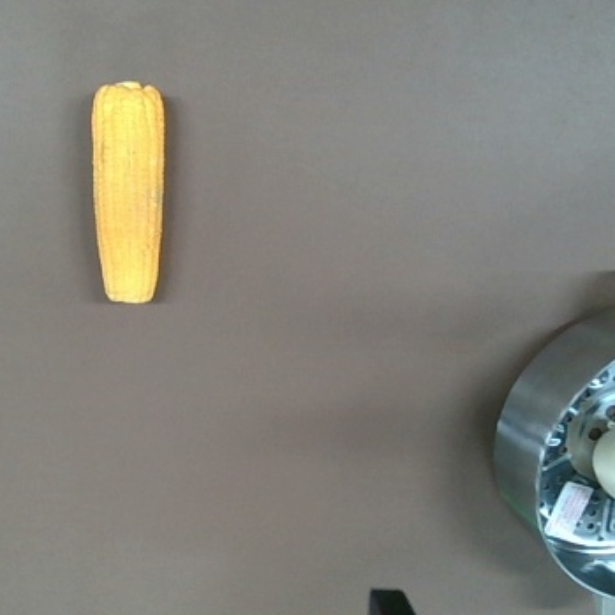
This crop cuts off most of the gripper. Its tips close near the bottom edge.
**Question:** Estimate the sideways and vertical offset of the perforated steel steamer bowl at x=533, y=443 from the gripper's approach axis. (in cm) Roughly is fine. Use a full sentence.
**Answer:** The alignment correction needed for the perforated steel steamer bowl at x=533, y=443 in the gripper frame is 26 cm right and 5 cm down.

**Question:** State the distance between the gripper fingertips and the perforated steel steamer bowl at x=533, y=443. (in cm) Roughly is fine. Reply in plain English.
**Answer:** Straight-line range from the fingertips to the perforated steel steamer bowl at x=533, y=443: 45 cm.

